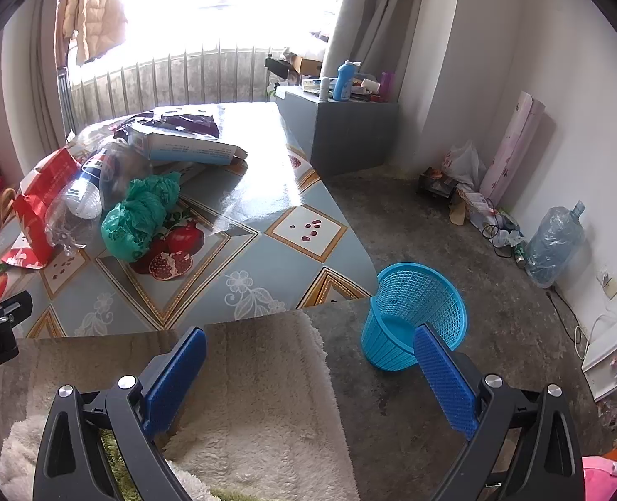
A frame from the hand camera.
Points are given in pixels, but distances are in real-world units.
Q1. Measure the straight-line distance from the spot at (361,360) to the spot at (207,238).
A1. 55.8 cm

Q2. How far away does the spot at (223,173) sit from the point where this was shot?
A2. 32.6 cm

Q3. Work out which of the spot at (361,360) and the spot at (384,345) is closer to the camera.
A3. the spot at (384,345)

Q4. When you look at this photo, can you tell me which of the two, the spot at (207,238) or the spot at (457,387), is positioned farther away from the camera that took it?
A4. the spot at (207,238)

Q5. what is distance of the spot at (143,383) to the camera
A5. 6.3 cm

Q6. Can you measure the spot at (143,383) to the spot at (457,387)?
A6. 10.3 cm

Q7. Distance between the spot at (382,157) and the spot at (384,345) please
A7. 117.6 cm

